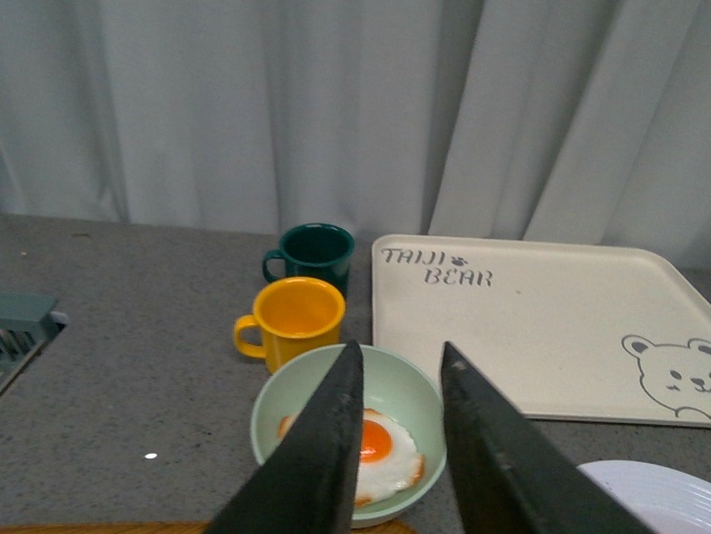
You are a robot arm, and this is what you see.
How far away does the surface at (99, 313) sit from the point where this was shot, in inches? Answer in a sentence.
The range from the camera to the surface at (99, 313) is 18.1 inches.
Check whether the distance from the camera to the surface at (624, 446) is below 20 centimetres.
No.
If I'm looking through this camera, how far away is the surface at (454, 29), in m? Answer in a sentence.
Measured from the camera, the surface at (454, 29) is 0.450 metres away.
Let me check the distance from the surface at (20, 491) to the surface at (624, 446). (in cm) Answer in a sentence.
The surface at (20, 491) and the surface at (624, 446) sit about 46.1 centimetres from each other.
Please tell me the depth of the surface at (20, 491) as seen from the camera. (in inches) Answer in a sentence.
The depth of the surface at (20, 491) is 12.1 inches.
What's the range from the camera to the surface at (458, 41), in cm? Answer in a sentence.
Seen from the camera, the surface at (458, 41) lies at a depth of 45.8 centimetres.
